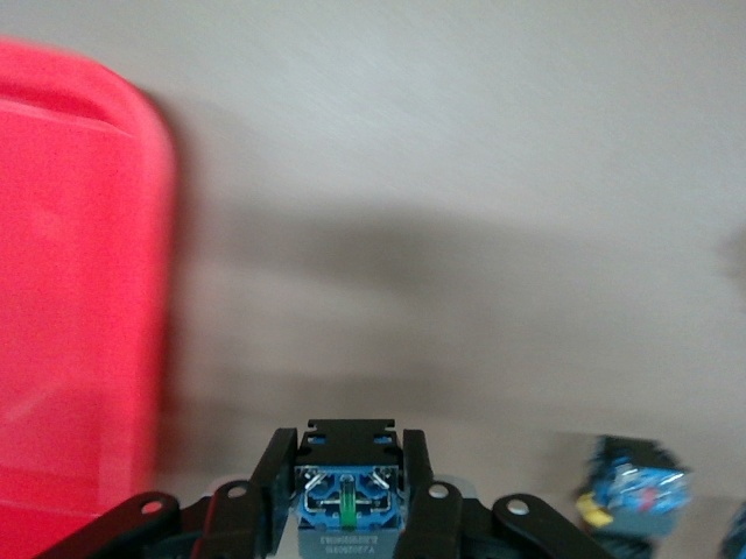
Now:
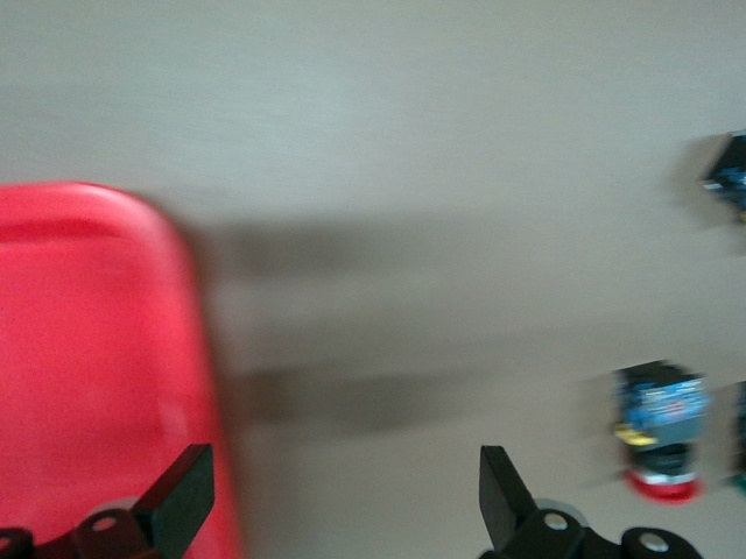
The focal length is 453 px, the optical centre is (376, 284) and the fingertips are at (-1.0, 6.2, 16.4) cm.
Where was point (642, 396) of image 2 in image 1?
[617, 471]
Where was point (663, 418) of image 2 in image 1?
[629, 502]
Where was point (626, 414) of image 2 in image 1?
[593, 483]
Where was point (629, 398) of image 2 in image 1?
[600, 467]
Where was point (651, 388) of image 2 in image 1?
[625, 464]
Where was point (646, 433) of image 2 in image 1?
[605, 510]
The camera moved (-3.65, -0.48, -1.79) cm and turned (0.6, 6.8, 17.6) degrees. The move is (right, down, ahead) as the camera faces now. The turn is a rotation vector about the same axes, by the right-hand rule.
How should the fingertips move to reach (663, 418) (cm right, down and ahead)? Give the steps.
In image 1: (629, 502)
Lens distortion: small
Without the rotation = (629, 502) rotated by (-0.6, -6.8, -17.6) degrees = (614, 420)
Disparity in x = 614 − 663 = -49 px
Pixels from centre = 614 − 376 = 238 px
Depth = (focal length × move right − pixels from centre × move ahead) / disparity = (453 × (-3.65) − 238 × (-1.79)) / (-49) = (-1653.45 − (-426.02)) / (-49) = -1227.43 / (-49) = 25.0 cm
Right of the camera ≈ 16.1 cm
Down from the camera ≈ 7.5 cm
Offset = (right, down, depth) − fingertips = (16.1, 7.5, 25.0) − (-1.0, 6.2, 16.4) = (17.1, 1.3, 8.6) cm
If I closed now, would that point be between the fingertips? no
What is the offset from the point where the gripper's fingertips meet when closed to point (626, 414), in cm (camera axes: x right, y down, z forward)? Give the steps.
In image 1: (593, 483)
Lens distortion: small
Without the rotation = (593, 483) rotated by (-0.6, -6.8, -17.6) degrees = (579, 414)
Disparity in x = 579 − 626 = -47 px
Pixels from centre = 579 − 376 = 203 px
Depth = (focal length × move right − pixels from centre × move ahead) / disparity = (453 × (-3.65) − 203 × (-1.79)) / (-47) = (-1653.45 − (-363.37)) / (-47) = -1290.08 / (-47) = 27.4 cm
Right of the camera ≈ 15.3 cm
Down from the camera ≈ 7.9 cm
Offset = (right, down, depth) − fingertips = (15.3, 7.9, 27.4) − (-1.0, 6.2, 16.4) = (16.3, 1.7, 11.0) cm
If I closed now, would that point be between the fingertips? no
